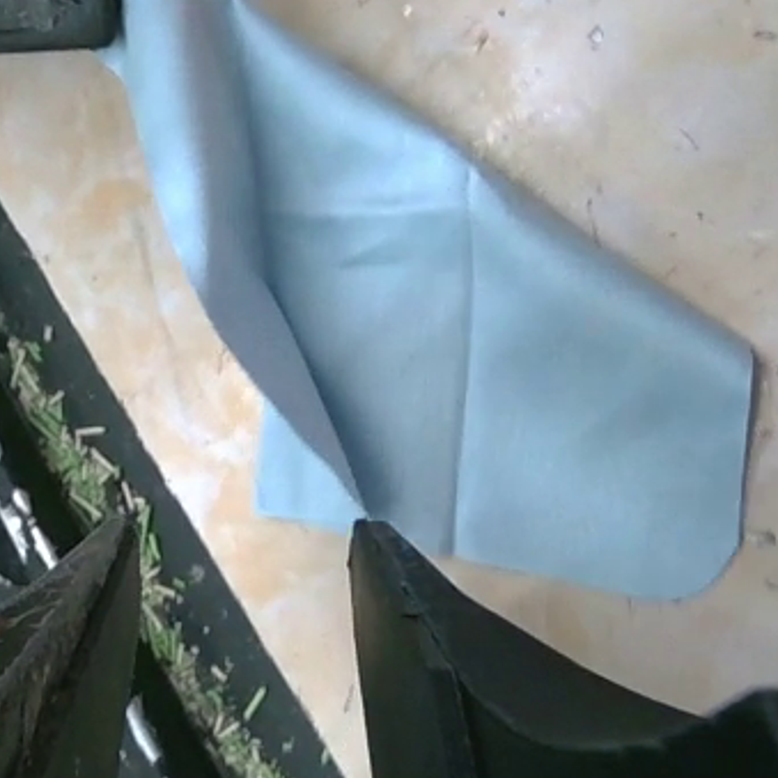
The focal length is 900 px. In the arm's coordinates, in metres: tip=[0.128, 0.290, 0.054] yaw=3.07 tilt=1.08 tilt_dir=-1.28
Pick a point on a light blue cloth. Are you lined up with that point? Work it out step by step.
Light blue cloth: at (480, 384)
Going straight down, the gripper lands at: (371, 532)
Error right in the image ≈ 0.024 m
Error up in the image ≈ 0.029 m
Image right, in the arm's axes = (cos(yaw), sin(yaw)) = (cos(3.07), sin(3.07)) = (-0.997, 0.072)
Image up, in the arm's axes = (-sin(yaw), cos(yaw)) = (-0.072, -0.997)
Move = error right · image right + error up · image up = 0.024 · (-0.997, 0.072) + 0.029 · (-0.072, -0.997) = (-0.026, -0.027) m
New position = tip + move = (0.128, 0.290) + (-0.026, -0.027) = (0.102, 0.263) m
Length of the move = √((-0.026)² + (-0.027)²) = 0.037 m
Lined up (within 0.02 m)? 0.037 ≥ 0.02, so no
